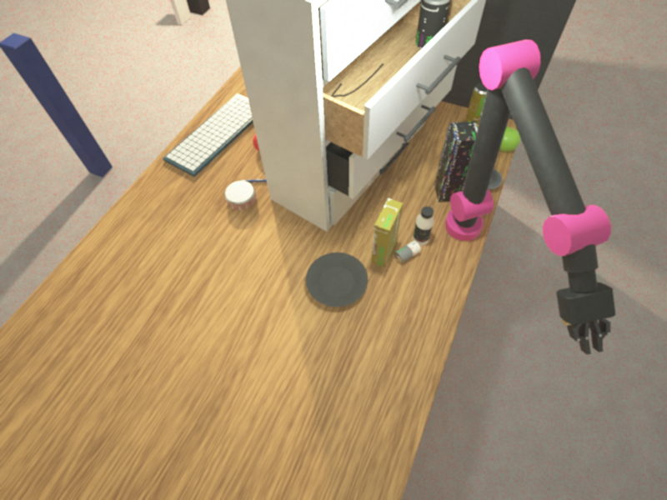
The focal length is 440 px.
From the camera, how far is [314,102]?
0.848m

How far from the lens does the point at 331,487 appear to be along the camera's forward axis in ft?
2.831

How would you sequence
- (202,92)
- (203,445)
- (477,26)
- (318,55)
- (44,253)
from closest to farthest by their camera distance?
(318,55), (203,445), (477,26), (44,253), (202,92)

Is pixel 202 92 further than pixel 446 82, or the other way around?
pixel 202 92

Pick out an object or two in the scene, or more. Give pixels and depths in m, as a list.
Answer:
- battery (407, 252): 1.118 m
- box (454, 159): 1.101 m
- can (240, 195): 1.230 m

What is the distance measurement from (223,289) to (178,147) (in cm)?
52.9

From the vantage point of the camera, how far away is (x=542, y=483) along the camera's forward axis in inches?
54.52

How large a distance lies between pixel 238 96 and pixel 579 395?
156.4 centimetres

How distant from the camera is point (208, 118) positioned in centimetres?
144.0

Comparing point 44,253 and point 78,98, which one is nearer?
point 44,253

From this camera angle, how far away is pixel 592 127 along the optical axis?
2250mm

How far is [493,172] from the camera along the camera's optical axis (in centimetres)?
127.4

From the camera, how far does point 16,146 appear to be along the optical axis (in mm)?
2284

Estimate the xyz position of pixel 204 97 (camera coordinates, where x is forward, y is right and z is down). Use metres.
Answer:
(2.457, -0.719, -0.849)

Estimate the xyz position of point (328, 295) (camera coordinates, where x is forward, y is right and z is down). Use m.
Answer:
(1.087, -0.013, 0.112)

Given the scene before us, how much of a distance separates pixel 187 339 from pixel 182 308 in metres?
0.085

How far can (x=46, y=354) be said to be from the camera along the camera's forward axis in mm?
1027

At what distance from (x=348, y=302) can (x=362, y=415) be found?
260 millimetres
